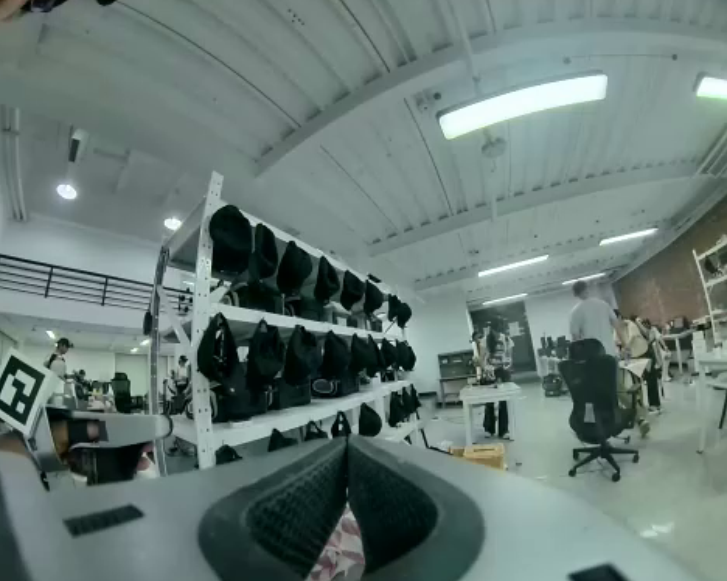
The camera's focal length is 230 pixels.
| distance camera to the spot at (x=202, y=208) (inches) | 32 |
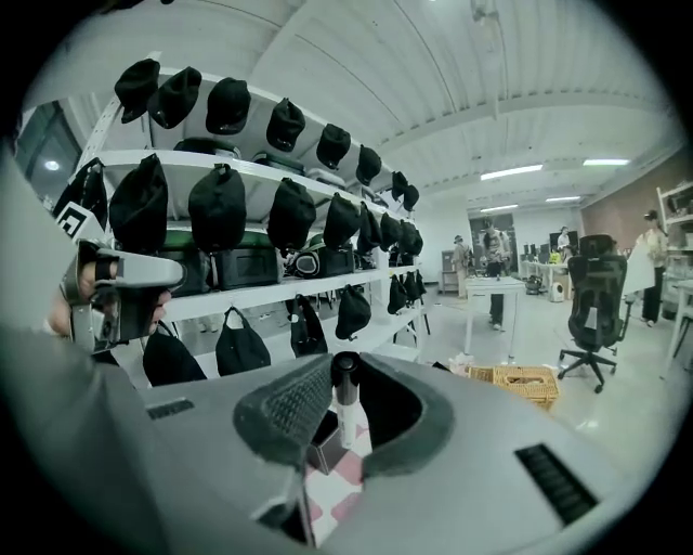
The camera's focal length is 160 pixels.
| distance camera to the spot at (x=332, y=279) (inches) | 27 |
